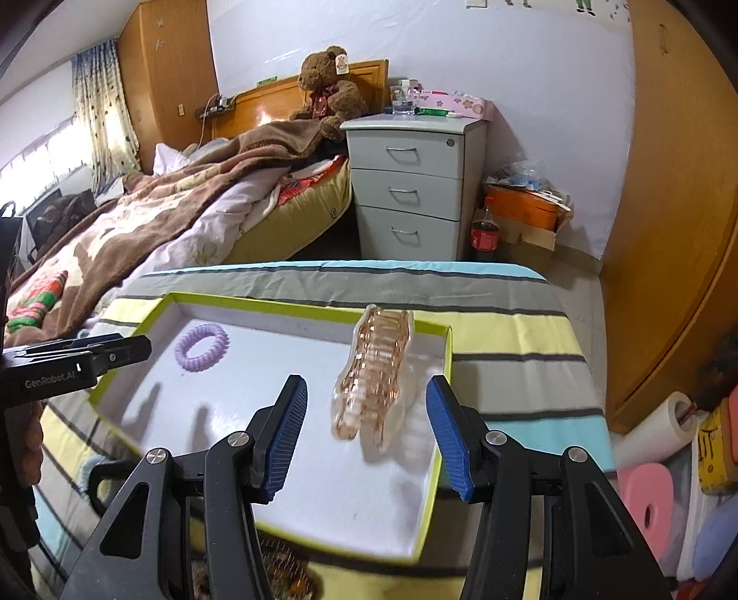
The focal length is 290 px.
Question: How much distance separates the camera from the spot at (401, 211)? Reply in plain English.
Answer: The depth is 93.2 cm.

Question: From this vantage point, how far off is the spot at (260, 94)? Reply in plain English.
Answer: It's about 132.7 cm away.

Question: Could you estimate how far the spot at (398, 126) is from the camera? Reply in plain English.
Answer: I'd estimate 73.3 cm.

Question: How much further from the lens than the spot at (460, 412) is the spot at (255, 76)? Reply in plain English.
Answer: By about 125.3 cm.

Question: Give the depth of the spot at (426, 84) relative to the camera. Reply in plain English.
Answer: Somewhere near 97.6 cm.

Question: Give me the range from the camera to the spot at (306, 211). Reply in plain English.
Answer: Somewhere near 85.7 cm.

